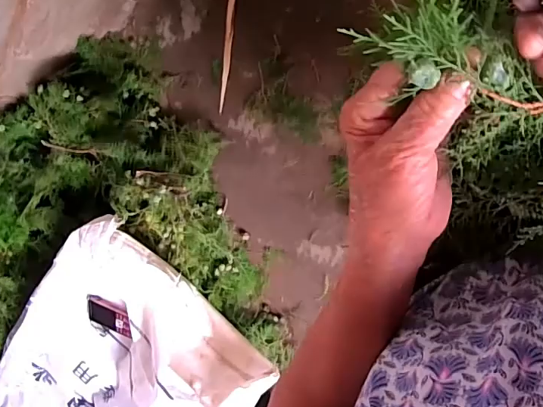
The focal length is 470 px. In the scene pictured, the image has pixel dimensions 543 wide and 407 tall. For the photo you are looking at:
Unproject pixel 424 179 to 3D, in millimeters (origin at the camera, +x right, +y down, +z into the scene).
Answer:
(77, -12, 227)

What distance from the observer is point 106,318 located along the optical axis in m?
0.906

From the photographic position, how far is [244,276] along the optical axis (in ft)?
3.112

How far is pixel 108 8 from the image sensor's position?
938 mm

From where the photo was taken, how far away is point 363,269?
259 mm

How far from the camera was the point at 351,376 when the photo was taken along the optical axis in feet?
0.951

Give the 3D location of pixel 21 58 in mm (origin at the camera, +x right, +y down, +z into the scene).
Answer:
(-572, -273, 878)

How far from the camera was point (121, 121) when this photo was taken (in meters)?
0.910

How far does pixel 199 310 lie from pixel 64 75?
54.2 centimetres

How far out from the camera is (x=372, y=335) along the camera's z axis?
0.921 ft

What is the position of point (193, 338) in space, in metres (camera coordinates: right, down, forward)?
(-0.167, 0.261, 0.892)

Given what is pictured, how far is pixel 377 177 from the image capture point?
23.0cm

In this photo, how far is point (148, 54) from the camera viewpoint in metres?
0.965
